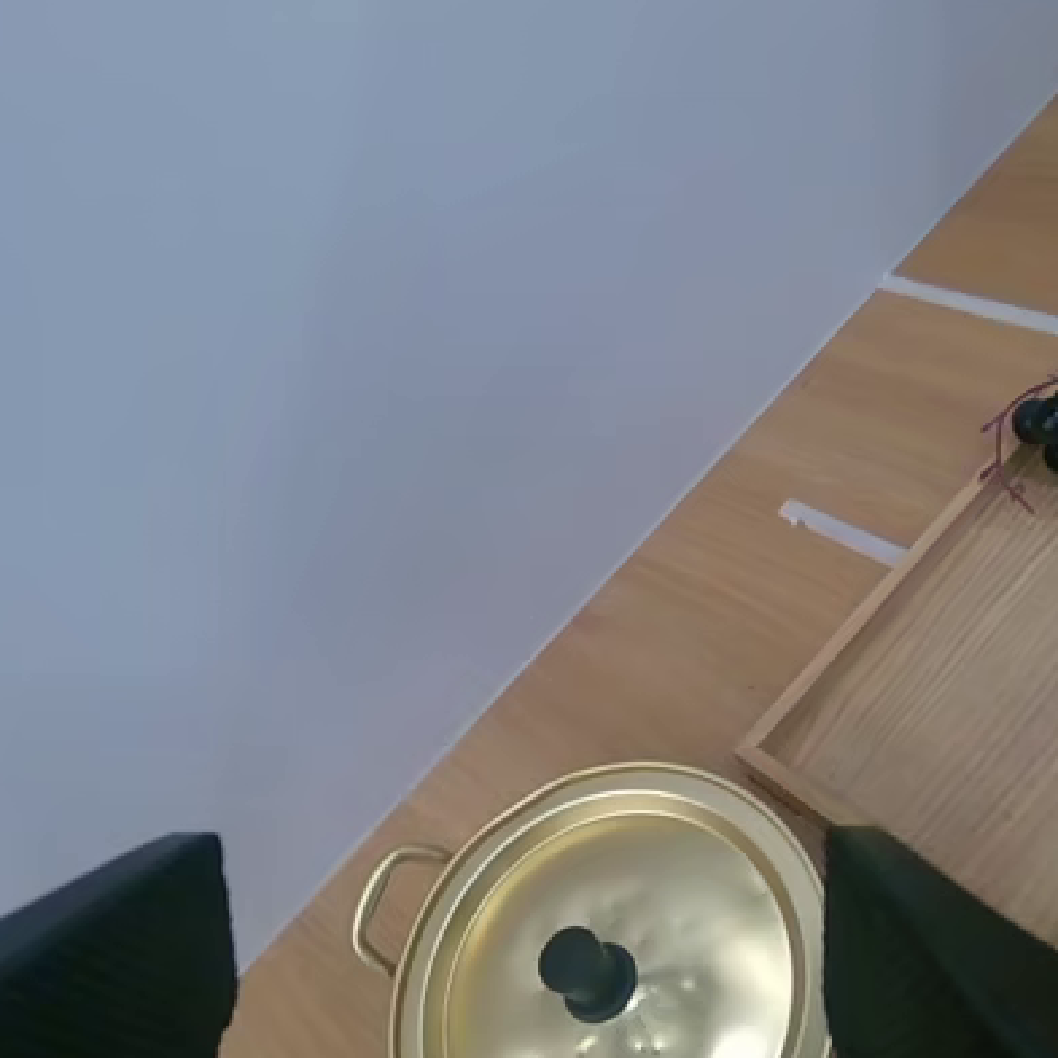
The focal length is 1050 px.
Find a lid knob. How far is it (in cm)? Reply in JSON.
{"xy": [582, 967], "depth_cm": 34.2}
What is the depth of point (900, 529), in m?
0.519
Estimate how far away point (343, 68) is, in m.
0.374
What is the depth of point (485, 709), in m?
0.560
